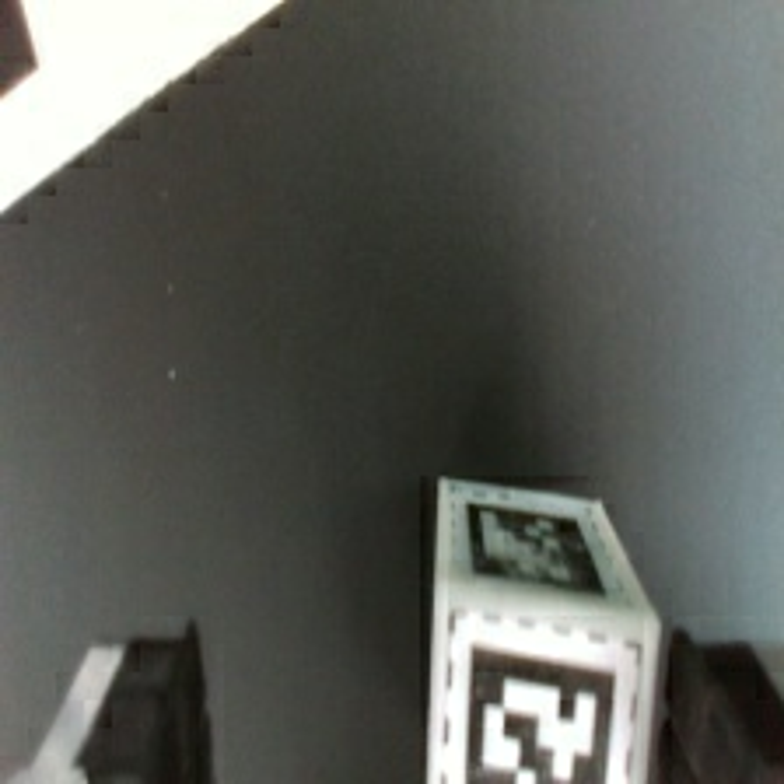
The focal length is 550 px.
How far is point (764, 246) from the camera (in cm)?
9.8
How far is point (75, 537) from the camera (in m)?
0.115
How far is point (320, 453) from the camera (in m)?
0.109
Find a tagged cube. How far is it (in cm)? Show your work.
Pixel: (544, 649)
Endpoints: (432, 631), (656, 639)
Apparent size = sqrt((656 - 432)**2 + (639 - 631)**2) = 224 px
Physical size ~ 3.0 cm
Distance = focal length * physical size / apparent size = 550 * 3.0 / 224 = 7.4 cm
